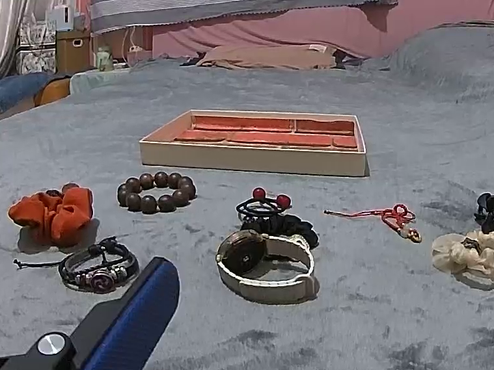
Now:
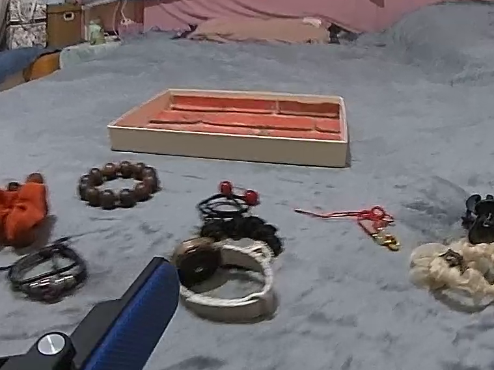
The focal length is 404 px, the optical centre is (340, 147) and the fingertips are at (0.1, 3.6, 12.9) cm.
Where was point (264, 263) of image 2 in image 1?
[307, 250]
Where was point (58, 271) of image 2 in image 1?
[109, 264]
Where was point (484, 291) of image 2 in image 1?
out of view
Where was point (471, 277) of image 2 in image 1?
[488, 256]
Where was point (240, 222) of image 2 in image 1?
[277, 221]
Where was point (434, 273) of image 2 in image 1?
[455, 256]
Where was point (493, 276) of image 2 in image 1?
out of view
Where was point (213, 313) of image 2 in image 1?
[263, 294]
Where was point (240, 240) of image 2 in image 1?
[278, 237]
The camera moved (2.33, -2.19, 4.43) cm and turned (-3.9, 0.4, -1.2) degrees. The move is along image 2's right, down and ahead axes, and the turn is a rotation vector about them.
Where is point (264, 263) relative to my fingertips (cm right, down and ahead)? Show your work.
In image 1: (307, 250)
Lens distortion: small
Corrected for the turn = (307, 250) rotated by (3.9, -0.4, 1.2) degrees = (303, 220)
Shift in y = 220 − 263 = -43 px
Pixels from centre = 220 − 147 = 73 px
Depth = (focal length × move down − pixels from centre × move ahead) ÷ shift = (404 × (-2.19) − 73 × 4.43) ÷ (-43) = (-884.76 − 323.39) ÷ (-43) = -1208.15 ÷ (-43) = 28.1 cm
Right of the camera ≈ -5.5 cm
Down from the camera ≈ 8.4 cm
Offset = (right, down, depth) − fingertips = (-5.5, 8.4, 28.1) − (0.1, 3.6, 12.9) = (-5.6, 4.8, 15.2) cm
Between the fingers? no
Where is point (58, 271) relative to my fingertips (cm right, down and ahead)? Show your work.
In image 1: (109, 264)
Lens distortion: too large to triangulate
Depth by eye ≈ 23.9 cm
Right of the camera ≈ -21.3 cm
Down from the camera ≈ 9.4 cm
Offset = (right, down, depth) − fingertips = (-21.3, 9.4, 23.9) − (0.1, 3.6, 12.9) = (-21.4, 5.8, 11.0) cm
Between the fingers? no
